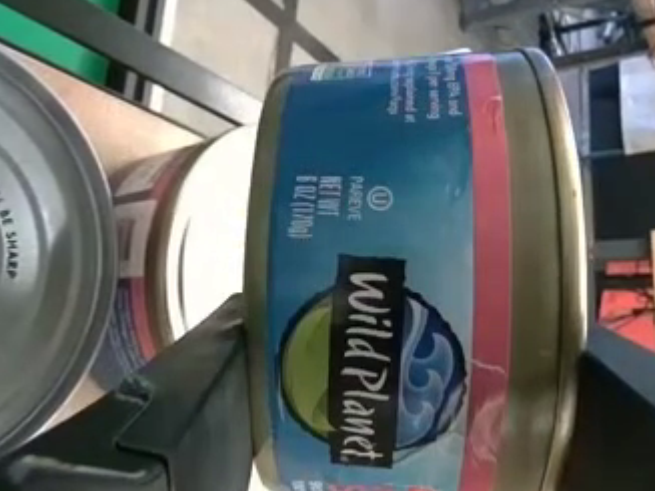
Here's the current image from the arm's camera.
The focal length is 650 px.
Q: What's the z-distance of pixel (373, 185) from the camera?
A. 0.042m B. 0.029m C. 0.090m D. 0.061m
A: C
Q: What is the distance between the camera and pixel (243, 299)?
A. 0.242m B. 0.066m C. 0.157m D. 0.102m
A: D
Q: Which one's further back, pixel (621, 75) or pixel (105, 353)?
A. pixel (105, 353) B. pixel (621, 75)
A: B
Q: Give me the depth of pixel (335, 487).
A. 0.023m B. 0.060m C. 0.098m D. 0.037m
A: C
Q: Which one is deeper in the image, pixel (147, 425) or pixel (449, 3)?
A. pixel (449, 3) B. pixel (147, 425)
A: A
Q: What is the distance between pixel (449, 3) and pixel (621, 75), measured point to point?
A. 2.190m B. 3.282m
A: A
